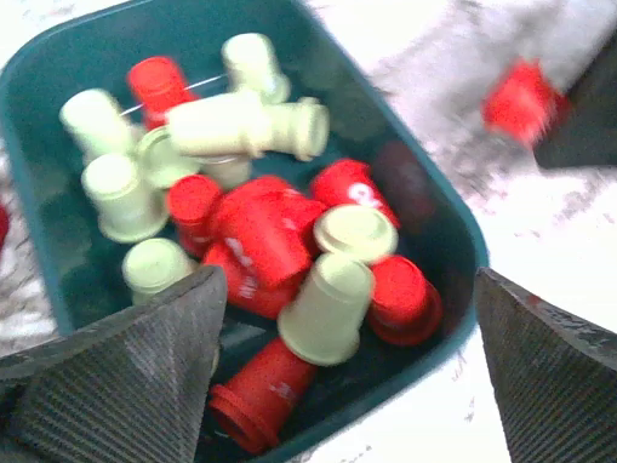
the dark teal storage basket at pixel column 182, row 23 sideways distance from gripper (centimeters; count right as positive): -9.3
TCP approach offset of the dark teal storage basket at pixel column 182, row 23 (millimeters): 180
